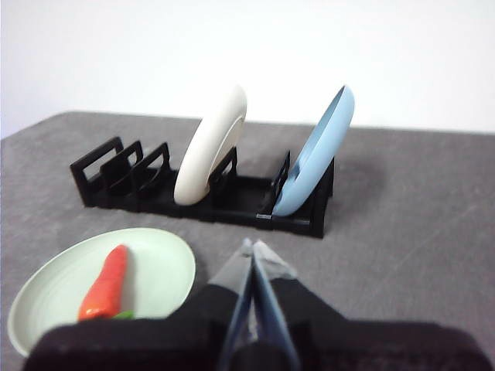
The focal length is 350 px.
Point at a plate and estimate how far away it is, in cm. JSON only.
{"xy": [320, 148], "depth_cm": 39.6}
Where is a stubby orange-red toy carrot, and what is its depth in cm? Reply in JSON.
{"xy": [102, 299], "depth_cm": 36.1}
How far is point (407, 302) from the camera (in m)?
0.376
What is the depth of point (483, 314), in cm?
35.5
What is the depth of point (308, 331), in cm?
6.1
